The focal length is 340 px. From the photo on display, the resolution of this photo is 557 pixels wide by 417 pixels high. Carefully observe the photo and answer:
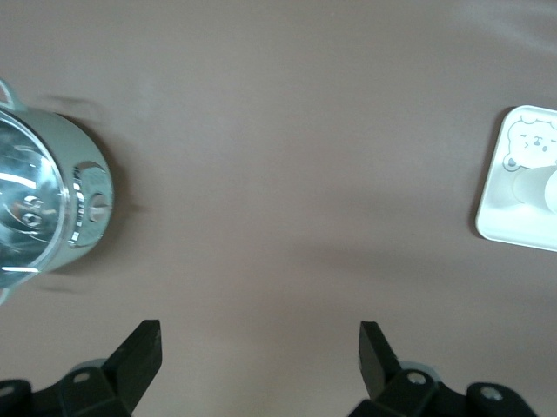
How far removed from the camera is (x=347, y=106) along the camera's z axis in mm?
535

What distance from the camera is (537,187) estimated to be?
1.614 ft

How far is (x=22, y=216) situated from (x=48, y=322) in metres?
0.251

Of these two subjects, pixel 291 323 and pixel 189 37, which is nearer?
pixel 189 37

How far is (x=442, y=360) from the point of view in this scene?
604 millimetres

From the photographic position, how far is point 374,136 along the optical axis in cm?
54.3

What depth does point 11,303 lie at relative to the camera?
1.904 feet

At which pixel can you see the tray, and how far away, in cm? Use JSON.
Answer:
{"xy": [504, 221], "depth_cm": 56.3}

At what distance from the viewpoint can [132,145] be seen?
0.542 m

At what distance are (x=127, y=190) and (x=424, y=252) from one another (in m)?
0.508

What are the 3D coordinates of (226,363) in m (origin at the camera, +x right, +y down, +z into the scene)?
(-0.098, 0.271, 0.601)

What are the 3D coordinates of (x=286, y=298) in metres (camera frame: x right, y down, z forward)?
(0.009, 0.149, 0.583)

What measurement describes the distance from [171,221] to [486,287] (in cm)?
55.4

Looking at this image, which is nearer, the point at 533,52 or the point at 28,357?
the point at 533,52

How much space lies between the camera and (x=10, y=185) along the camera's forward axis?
43.1cm

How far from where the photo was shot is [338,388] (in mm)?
610

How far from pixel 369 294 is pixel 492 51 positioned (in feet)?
1.436

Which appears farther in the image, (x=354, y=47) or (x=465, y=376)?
(x=465, y=376)
